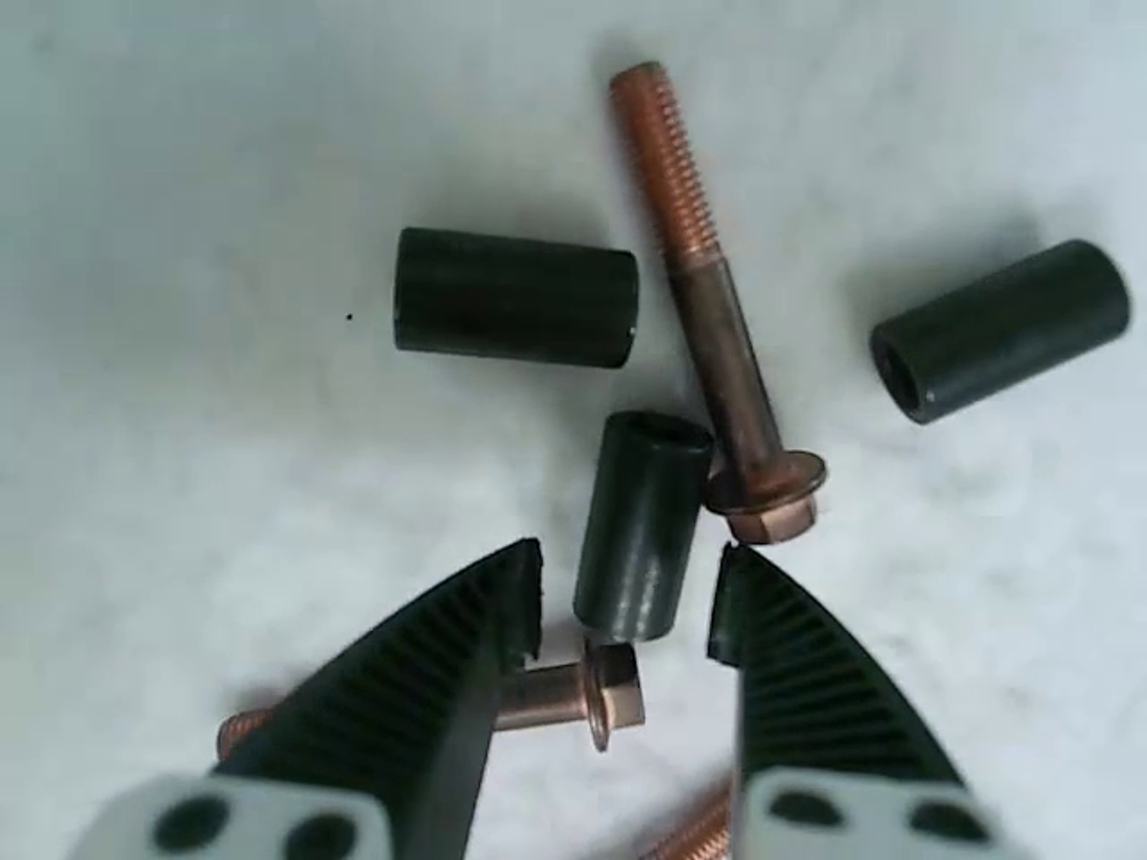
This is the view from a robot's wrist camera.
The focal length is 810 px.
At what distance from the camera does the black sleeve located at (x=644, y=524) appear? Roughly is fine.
Its depth is about 5 in.
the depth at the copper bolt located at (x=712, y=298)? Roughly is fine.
I'd estimate 5 in.
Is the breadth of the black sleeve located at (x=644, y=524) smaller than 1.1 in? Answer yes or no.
yes
